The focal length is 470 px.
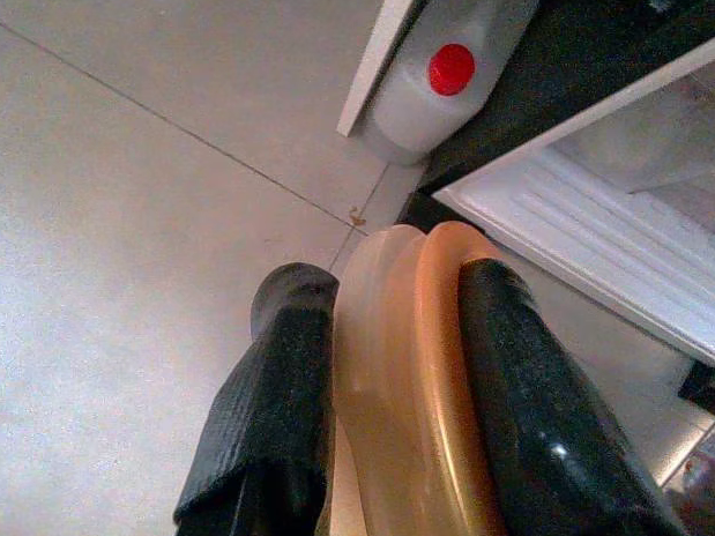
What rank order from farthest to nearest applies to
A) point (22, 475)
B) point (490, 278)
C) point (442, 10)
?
point (22, 475)
point (442, 10)
point (490, 278)

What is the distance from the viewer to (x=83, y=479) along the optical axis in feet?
1.936

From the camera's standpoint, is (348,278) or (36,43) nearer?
(348,278)

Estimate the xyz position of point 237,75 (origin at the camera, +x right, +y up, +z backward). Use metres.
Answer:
(-0.162, 0.260, -0.631)

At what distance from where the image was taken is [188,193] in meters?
0.618

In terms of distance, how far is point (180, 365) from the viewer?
0.612 m

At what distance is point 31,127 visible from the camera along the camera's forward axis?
59.1 cm

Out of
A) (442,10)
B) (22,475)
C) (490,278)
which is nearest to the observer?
(490,278)

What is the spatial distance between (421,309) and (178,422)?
0.620m

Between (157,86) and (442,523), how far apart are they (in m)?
0.676

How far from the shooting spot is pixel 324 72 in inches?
25.60

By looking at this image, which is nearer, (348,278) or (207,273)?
(348,278)

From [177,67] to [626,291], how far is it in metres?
0.680

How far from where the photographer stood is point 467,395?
6.6 centimetres

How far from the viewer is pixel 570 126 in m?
0.354

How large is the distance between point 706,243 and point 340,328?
0.737 metres

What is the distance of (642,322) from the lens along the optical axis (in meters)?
0.712

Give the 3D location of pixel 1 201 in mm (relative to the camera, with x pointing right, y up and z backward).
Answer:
(-446, 83, -586)

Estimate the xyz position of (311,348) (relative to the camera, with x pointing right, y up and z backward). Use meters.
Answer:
(-0.007, -0.012, -0.069)

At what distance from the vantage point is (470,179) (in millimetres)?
529

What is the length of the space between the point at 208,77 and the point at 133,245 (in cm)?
24.4

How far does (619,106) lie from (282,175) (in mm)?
432

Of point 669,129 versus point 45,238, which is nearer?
point 669,129
